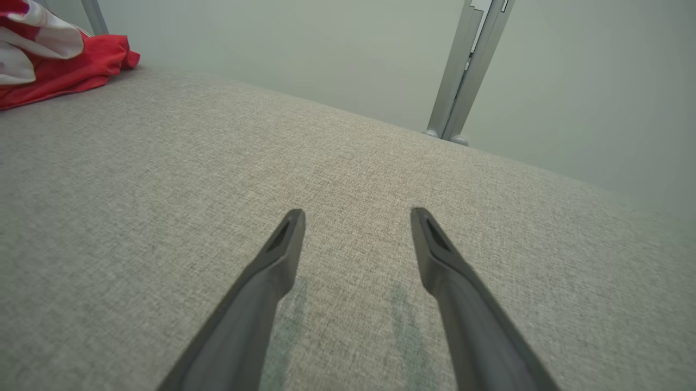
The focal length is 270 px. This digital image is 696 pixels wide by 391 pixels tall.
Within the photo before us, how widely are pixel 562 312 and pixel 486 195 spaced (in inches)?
3.28

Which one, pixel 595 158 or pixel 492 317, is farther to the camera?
pixel 595 158

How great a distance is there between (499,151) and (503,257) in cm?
44.2

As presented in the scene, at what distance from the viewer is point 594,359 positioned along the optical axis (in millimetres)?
108

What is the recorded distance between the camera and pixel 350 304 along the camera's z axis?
114 millimetres

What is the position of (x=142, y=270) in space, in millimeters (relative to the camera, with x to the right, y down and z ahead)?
(-90, 33, 115)

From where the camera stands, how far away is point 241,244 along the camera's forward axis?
131 millimetres

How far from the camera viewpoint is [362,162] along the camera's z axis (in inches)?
7.77

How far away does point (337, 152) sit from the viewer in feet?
0.671

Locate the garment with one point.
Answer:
(49, 60)

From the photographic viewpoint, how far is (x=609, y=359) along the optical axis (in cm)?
10.8

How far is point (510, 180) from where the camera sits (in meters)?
0.206

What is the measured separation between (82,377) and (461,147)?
26.9 centimetres

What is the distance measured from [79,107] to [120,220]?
167 millimetres

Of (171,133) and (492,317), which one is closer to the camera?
(492,317)

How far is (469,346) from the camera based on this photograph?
0.062 m

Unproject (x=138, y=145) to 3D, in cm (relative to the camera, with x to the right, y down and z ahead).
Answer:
(-14.5, -3.4, 18.4)

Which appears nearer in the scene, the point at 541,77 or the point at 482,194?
the point at 482,194
